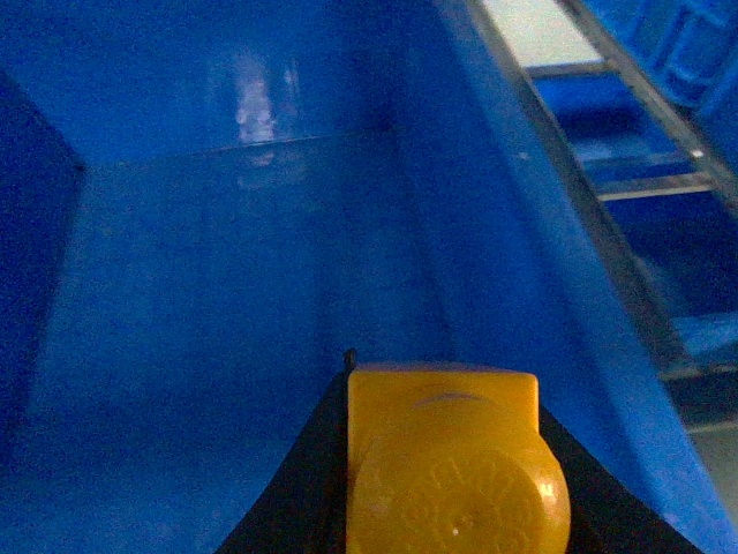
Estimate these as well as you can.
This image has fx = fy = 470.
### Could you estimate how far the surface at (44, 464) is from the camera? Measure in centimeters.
29.9 cm.

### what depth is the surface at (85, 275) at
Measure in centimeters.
37.5 cm.

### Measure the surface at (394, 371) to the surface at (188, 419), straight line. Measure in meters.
0.279 m.

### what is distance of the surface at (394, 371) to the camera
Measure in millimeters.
77 mm.

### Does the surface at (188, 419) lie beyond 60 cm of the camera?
No.

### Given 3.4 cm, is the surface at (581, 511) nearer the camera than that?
No.

